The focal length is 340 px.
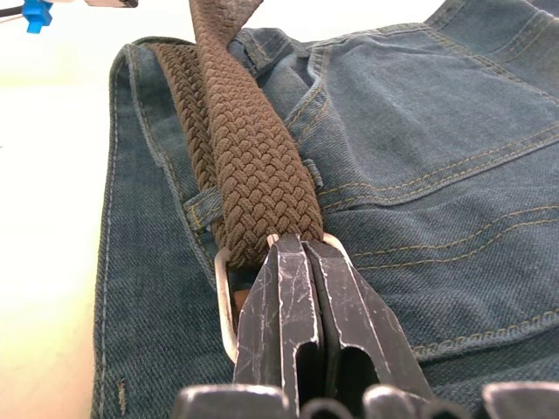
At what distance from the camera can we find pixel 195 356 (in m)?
0.095

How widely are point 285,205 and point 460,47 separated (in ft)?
0.752

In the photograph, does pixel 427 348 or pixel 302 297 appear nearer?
pixel 302 297

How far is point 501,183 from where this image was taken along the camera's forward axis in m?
0.148

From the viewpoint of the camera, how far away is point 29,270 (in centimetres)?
12.0

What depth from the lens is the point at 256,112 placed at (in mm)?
125

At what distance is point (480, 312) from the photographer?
9.9 cm

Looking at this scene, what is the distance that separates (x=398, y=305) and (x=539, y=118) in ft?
0.526

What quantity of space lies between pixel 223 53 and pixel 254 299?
0.387 feet

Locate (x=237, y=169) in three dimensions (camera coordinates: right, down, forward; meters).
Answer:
(-0.013, -0.012, 0.107)

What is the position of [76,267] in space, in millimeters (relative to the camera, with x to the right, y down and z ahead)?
(-73, 20, 121)

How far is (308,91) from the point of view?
0.544ft

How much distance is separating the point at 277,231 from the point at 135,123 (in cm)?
10.4

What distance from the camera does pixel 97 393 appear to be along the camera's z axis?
90 millimetres

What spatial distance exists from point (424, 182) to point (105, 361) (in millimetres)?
133

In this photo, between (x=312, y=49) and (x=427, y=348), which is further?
(x=312, y=49)

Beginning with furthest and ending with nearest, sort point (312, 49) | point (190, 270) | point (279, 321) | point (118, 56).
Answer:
1. point (312, 49)
2. point (118, 56)
3. point (190, 270)
4. point (279, 321)

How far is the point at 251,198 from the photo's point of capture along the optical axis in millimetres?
102

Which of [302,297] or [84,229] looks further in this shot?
[84,229]

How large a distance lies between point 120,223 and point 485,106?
0.657 ft

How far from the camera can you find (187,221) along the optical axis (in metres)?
0.122

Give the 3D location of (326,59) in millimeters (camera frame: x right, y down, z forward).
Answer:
(29, -96, 217)

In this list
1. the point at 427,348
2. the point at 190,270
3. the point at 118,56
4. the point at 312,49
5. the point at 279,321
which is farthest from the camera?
the point at 312,49
